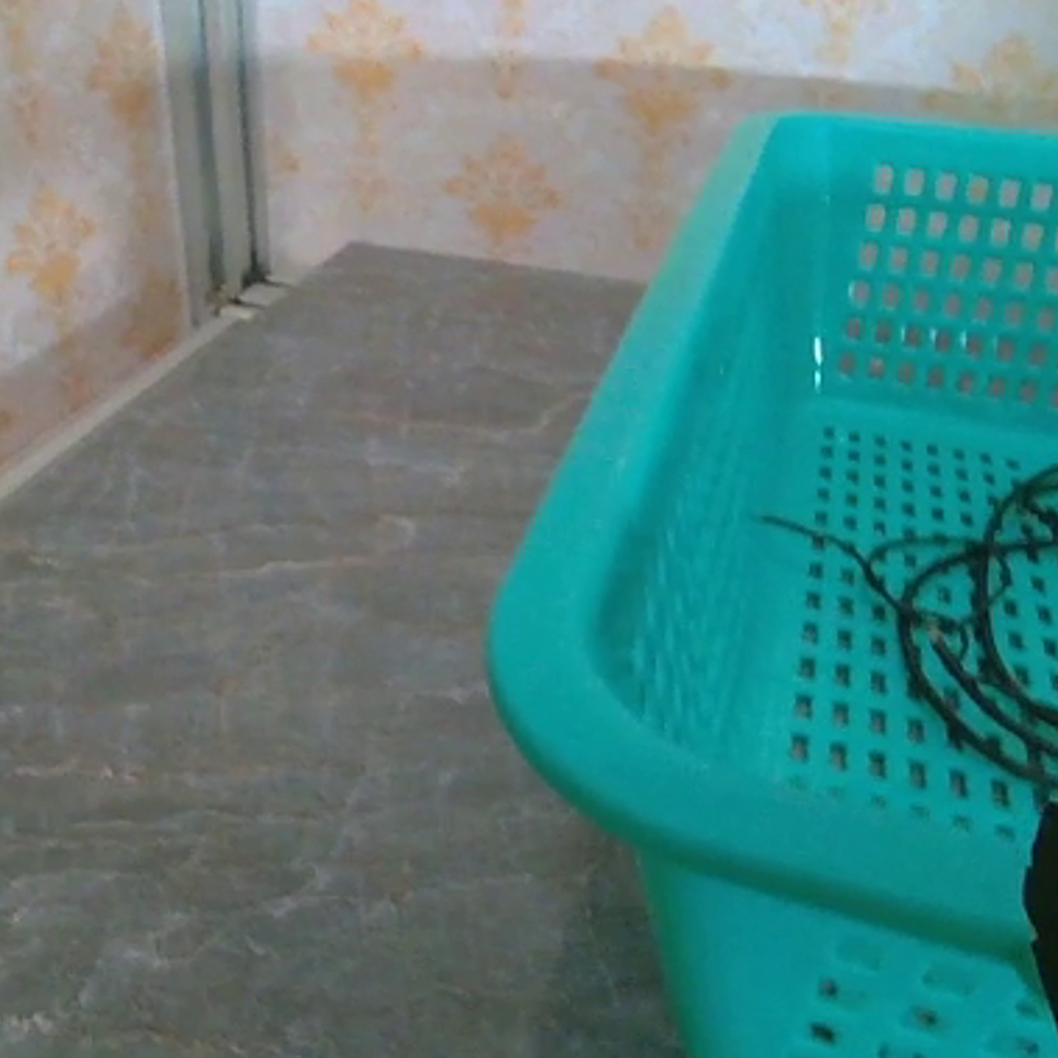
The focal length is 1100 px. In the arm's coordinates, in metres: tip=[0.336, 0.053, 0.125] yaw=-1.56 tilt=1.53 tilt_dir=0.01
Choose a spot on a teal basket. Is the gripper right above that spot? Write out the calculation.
Teal basket: pixel (900, 314)
Spot straight below the gripper: below the image
Gap right in the image: about 0.152 m
Gap up in the image: about 0.305 m
Image right, in the arm's axes = (cos(yaw), sin(yaw)) = (cos(-1.56), sin(-1.56)) = (0.011, -1.000)
Image up, in the arm's axes = (-sin(yaw), cos(yaw)) = (1.000, 0.011)
Move = gap right * image right + gap up * image up = 0.152 * (0.011, -1.000) + 0.305 * (1.000, 0.011) = (0.307, -0.149) m
Target = tip + move = (0.336, 0.053) + (0.307, -0.149) = (0.643, -0.096) m
Distance to move = sqrt(0.307^2 + (-0.149)^2) = 0.341 m
Lined up (within 0.02 m)? 0.341 >= 0.02, so no
